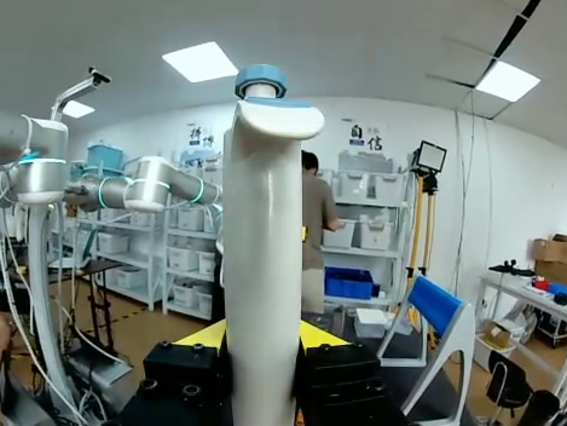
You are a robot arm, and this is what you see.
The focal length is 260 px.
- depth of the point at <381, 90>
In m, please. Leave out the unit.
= 2.423
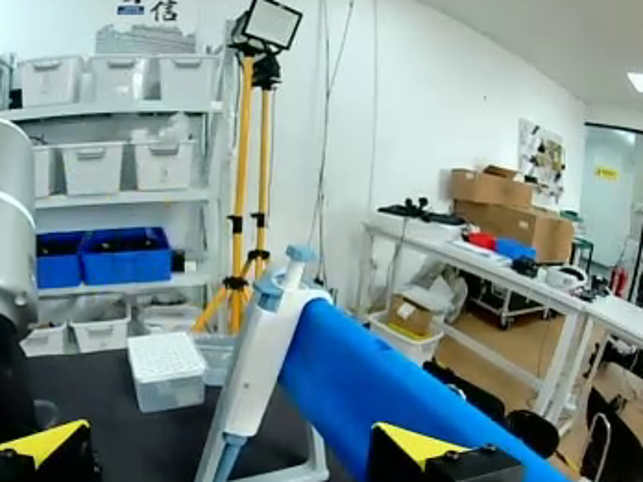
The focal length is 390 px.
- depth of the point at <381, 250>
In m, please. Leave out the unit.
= 2.994
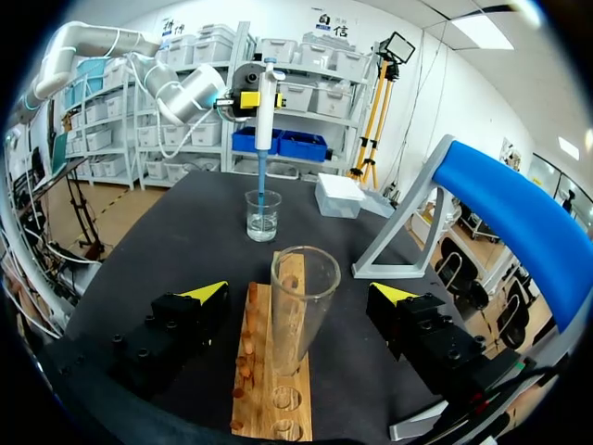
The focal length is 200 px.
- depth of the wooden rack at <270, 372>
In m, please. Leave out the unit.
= 0.114
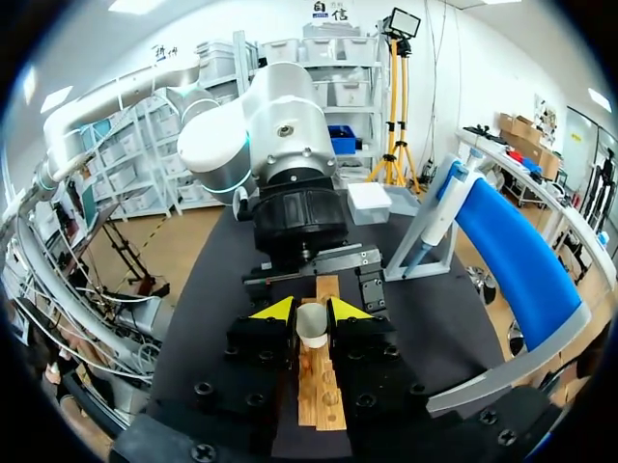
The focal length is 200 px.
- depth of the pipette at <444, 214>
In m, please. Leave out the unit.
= 0.222
